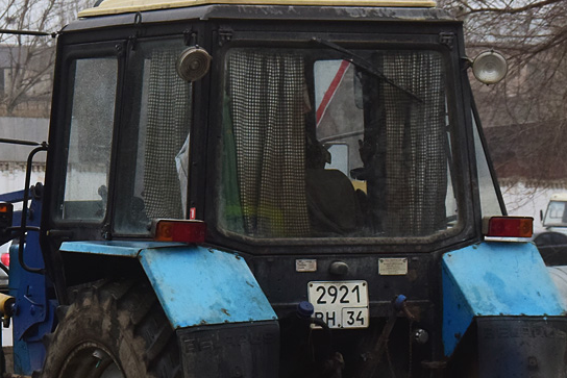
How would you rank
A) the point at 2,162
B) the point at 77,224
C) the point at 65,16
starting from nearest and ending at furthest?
the point at 77,224 < the point at 2,162 < the point at 65,16

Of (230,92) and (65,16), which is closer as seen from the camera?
(230,92)

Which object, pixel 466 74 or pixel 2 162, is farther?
pixel 2 162

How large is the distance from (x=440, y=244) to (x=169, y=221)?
1119 mm

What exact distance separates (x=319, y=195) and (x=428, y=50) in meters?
0.74

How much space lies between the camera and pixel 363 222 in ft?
19.5

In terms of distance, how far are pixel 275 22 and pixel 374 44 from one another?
423 mm

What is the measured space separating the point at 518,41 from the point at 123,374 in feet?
42.8

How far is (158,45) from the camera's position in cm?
601

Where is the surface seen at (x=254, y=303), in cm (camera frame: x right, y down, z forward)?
(-10, 40, 540)

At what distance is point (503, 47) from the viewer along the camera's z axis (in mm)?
17898

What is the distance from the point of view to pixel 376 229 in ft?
19.5

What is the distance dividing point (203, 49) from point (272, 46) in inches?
11.4

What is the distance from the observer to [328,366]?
5725 mm

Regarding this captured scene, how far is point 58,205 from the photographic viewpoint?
21.4 ft

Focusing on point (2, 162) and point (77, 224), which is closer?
point (77, 224)

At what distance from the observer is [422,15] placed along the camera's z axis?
6144mm

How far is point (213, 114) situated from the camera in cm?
575

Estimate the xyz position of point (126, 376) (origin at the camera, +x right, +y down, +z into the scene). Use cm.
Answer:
(-56, 67, 543)

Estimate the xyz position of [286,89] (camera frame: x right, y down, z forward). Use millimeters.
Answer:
(9, -379, 5879)

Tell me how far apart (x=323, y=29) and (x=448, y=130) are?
0.64m

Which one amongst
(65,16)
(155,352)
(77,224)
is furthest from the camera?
(65,16)

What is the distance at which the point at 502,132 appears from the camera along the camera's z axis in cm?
2104
